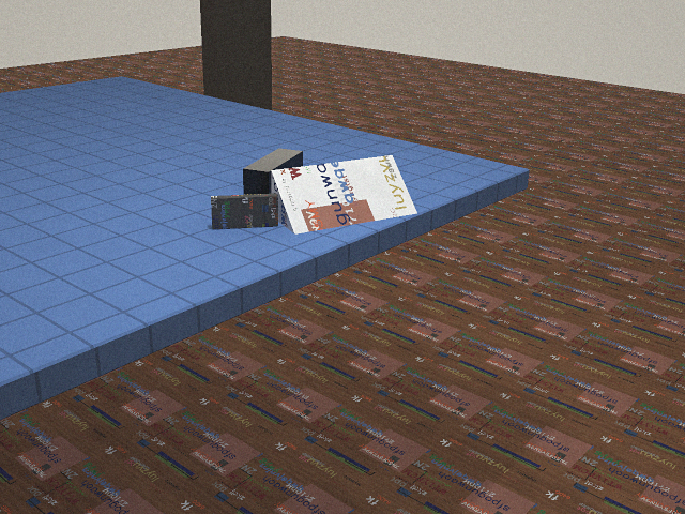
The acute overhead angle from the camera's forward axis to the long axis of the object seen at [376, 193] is 61°.
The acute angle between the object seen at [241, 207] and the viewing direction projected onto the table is 78°.
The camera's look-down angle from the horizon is 23°.
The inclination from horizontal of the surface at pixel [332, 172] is 42°.
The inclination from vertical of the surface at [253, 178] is 0°.
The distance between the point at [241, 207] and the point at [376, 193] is 6.3 in.
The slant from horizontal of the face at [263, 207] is 90°.
